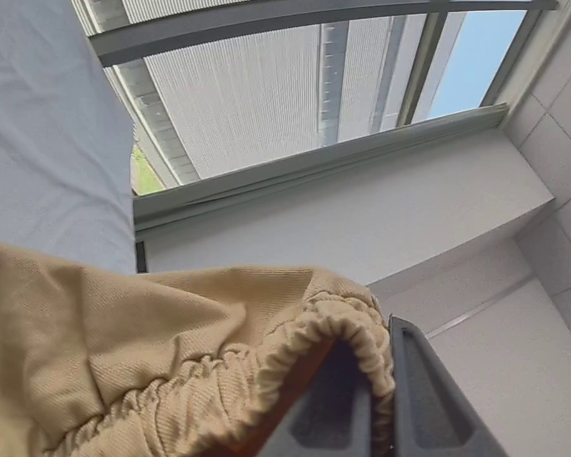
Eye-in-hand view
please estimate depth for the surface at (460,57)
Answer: Approximately 65.6 inches.
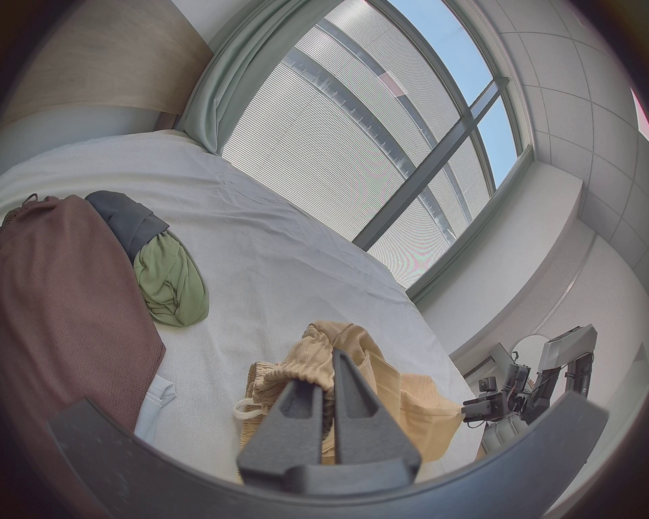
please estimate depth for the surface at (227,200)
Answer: Approximately 19.9 inches.
